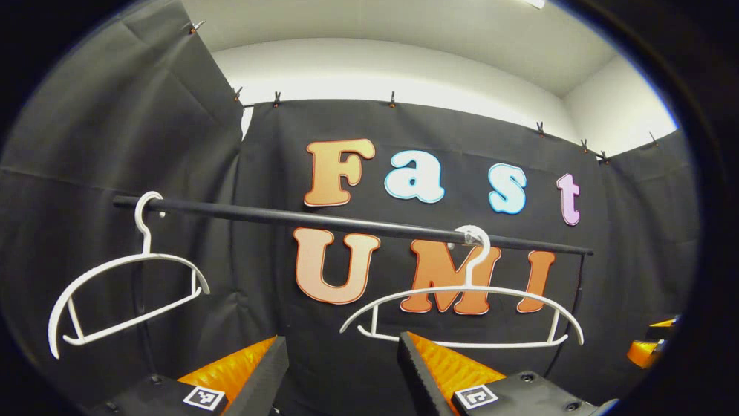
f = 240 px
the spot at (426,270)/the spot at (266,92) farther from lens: spot at (266,92)
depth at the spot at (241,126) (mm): 1112
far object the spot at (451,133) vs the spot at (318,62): spot at (318,62)
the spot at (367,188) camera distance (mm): 907
